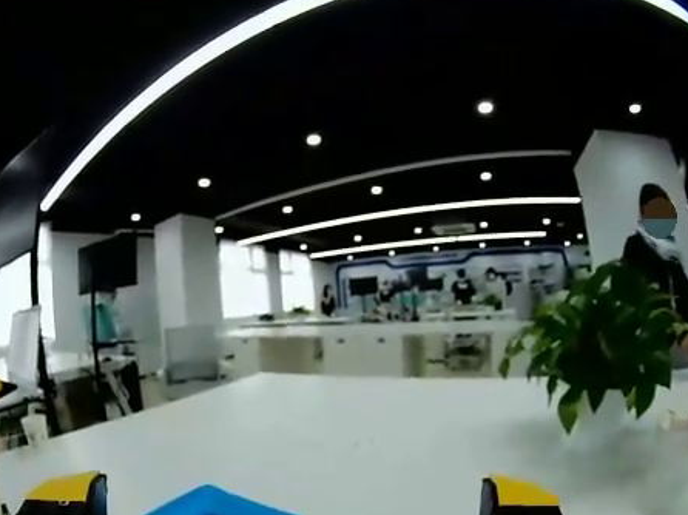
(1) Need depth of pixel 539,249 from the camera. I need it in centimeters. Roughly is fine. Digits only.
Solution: 479
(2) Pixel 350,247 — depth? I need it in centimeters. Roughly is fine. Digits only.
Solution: 563
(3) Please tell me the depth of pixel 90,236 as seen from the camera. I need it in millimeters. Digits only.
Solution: 3665
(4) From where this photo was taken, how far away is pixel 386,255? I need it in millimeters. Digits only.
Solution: 5655
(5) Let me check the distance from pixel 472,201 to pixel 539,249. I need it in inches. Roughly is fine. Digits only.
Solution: 57
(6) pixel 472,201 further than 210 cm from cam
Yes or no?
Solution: Yes.
